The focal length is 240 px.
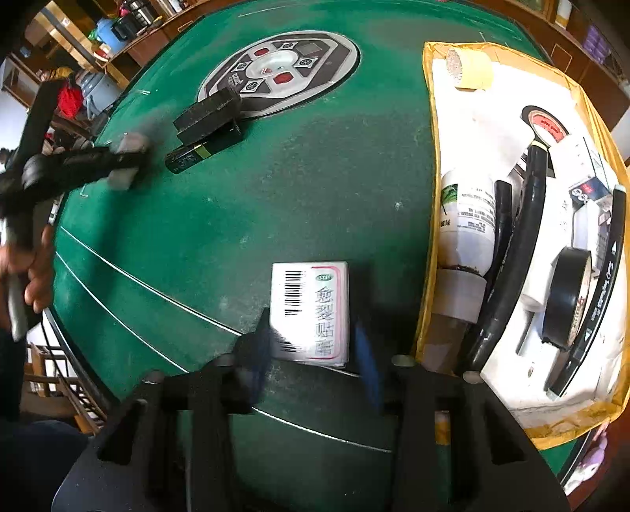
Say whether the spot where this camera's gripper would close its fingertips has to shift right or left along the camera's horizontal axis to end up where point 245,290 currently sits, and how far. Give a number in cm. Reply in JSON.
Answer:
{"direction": "left", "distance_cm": 4.4}

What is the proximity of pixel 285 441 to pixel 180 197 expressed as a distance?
0.204 m

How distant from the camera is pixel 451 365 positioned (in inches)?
4.29

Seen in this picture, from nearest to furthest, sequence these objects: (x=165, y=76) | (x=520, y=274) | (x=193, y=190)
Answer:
1. (x=520, y=274)
2. (x=193, y=190)
3. (x=165, y=76)

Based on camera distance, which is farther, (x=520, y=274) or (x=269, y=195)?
(x=269, y=195)

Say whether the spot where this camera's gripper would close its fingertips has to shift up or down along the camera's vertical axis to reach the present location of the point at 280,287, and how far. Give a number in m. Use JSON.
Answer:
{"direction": "up", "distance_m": 0.023}

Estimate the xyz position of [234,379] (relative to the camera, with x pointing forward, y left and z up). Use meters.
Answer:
(0.073, 0.027, -0.042)

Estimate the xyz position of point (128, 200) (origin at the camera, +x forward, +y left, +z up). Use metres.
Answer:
(0.205, 0.201, 0.062)

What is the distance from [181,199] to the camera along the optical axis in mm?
183

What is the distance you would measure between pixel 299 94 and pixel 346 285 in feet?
0.589

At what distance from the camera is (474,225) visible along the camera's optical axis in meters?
0.096

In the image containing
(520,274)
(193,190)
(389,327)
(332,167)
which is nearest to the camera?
(520,274)

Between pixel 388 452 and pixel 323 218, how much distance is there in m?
0.156

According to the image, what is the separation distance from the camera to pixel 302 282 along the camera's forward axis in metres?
0.107

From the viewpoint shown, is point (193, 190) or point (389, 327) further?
point (193, 190)

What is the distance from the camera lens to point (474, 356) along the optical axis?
8.9 cm

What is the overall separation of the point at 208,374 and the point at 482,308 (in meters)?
0.120

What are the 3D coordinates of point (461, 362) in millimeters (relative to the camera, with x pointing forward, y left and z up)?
(93, -72, -51)

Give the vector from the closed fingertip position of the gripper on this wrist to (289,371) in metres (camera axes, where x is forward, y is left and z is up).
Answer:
(0.004, 0.015, -0.032)

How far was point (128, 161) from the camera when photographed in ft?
0.578

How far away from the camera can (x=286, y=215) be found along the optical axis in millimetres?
157

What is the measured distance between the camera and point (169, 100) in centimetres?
24.2

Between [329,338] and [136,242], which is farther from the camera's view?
[136,242]

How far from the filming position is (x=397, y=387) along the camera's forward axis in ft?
0.226

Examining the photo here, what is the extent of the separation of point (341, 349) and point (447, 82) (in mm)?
236

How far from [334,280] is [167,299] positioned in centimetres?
13.7

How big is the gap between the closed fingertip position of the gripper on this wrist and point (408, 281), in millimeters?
59
